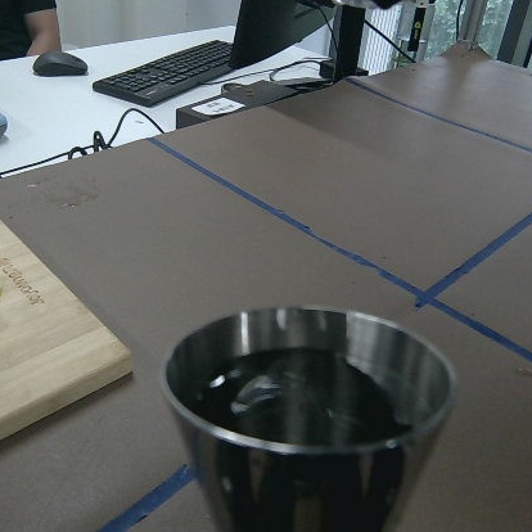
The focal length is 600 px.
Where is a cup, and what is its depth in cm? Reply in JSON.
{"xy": [311, 410], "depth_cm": 12.2}
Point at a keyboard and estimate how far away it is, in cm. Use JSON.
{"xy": [157, 81], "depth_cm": 117.7}
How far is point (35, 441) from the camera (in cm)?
35.6
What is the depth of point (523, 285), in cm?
53.2
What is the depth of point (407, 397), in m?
0.114
